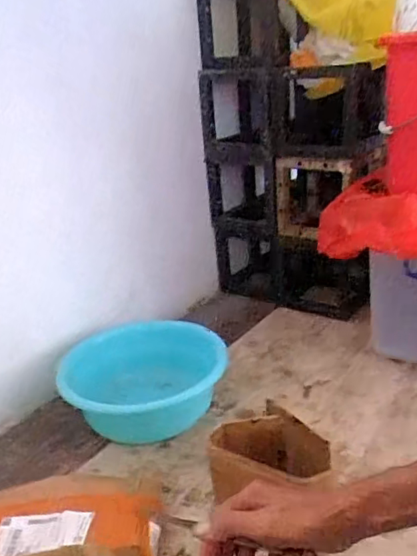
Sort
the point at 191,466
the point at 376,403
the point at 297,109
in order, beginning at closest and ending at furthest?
the point at 191,466 < the point at 376,403 < the point at 297,109

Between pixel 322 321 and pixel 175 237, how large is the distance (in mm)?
433

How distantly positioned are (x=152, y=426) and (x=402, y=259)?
537mm

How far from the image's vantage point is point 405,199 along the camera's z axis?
919 millimetres

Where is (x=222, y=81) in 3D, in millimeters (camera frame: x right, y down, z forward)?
(34, -463, 1282)

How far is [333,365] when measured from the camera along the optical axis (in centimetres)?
113.0

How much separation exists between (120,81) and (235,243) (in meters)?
0.50

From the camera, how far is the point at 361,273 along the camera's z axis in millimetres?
1407

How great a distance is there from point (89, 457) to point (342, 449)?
0.45m

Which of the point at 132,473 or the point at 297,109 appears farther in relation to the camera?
the point at 297,109

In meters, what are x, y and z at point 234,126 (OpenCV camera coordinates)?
(0.068, -0.395, 1.409)

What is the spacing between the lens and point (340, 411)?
3.317ft

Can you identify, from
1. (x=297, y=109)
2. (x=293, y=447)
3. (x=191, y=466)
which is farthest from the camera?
(x=297, y=109)

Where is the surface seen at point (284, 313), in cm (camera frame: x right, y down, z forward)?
(19.8, 9.1, 137.7)

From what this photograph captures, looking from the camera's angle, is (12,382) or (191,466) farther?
(12,382)

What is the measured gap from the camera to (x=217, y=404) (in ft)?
3.46

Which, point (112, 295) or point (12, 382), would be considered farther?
point (112, 295)

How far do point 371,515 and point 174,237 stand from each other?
1.04m

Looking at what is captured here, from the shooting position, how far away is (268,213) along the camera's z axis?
1.45 meters

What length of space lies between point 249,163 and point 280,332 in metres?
0.43

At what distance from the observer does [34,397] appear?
3.730 ft

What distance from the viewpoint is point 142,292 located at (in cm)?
138.9

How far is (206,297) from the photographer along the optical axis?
148.2cm
